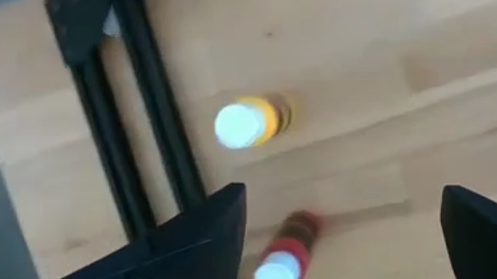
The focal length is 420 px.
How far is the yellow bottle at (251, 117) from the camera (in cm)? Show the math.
Physical size ~ 3.3 cm
Endpoints: (247, 96), (257, 145)
Apparent size = sqrt((257 - 247)**2 + (145 - 96)**2) = 50 px
Depth = focal length * physical size / apparent size = 420 * 3.3 / 50 = 27.7 cm
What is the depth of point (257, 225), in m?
0.36
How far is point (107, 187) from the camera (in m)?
0.38
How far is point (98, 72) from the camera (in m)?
0.36
